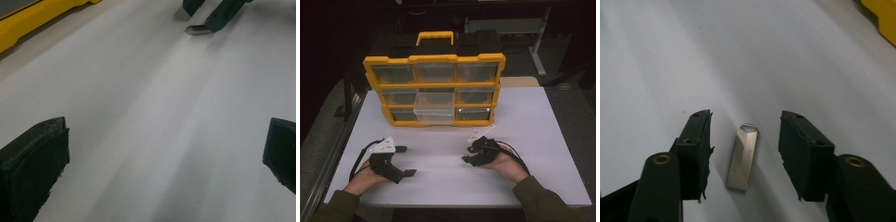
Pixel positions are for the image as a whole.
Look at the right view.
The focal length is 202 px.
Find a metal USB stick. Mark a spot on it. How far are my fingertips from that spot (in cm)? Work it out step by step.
Where the fingertips would meet: at (741, 122), depth ~ 11.2 cm
Metal USB stick: at (743, 157), depth ~ 11.7 cm
Ahead = object depth - fingertip depth = 11.7 - 11.2 = 0.5 cm
Right of the fingertips ~ 0.1 cm
Down from the fingertips ~ 2.1 cm
Total distance = sqrt(ahead**2 + right**2 + down**2) = sqrt(0.5**2 + 0.1**2 + 2.1**2) = 2.2 cm
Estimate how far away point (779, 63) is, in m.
0.146
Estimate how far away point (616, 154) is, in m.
0.125
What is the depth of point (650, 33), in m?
0.163
